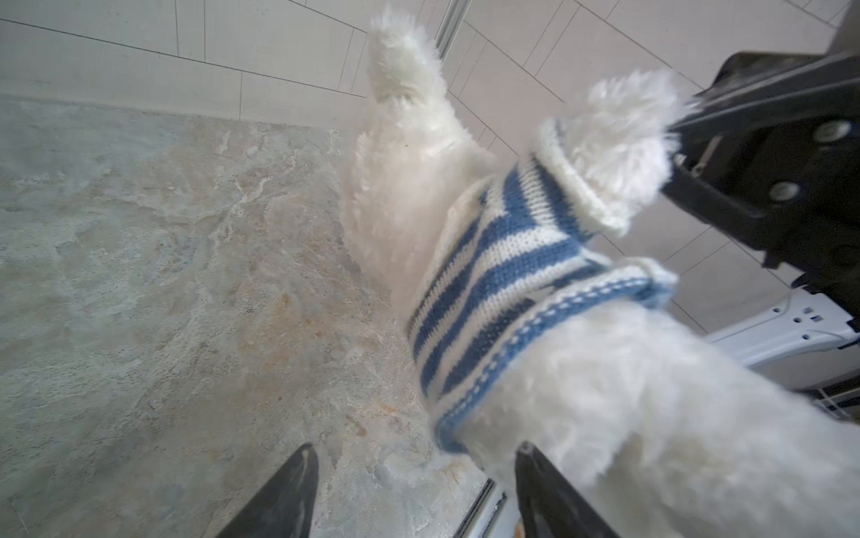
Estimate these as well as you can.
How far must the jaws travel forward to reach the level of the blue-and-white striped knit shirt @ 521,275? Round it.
Approximately 0.03 metres
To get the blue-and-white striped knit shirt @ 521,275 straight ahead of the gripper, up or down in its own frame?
Up
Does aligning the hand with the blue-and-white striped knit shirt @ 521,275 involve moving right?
Yes
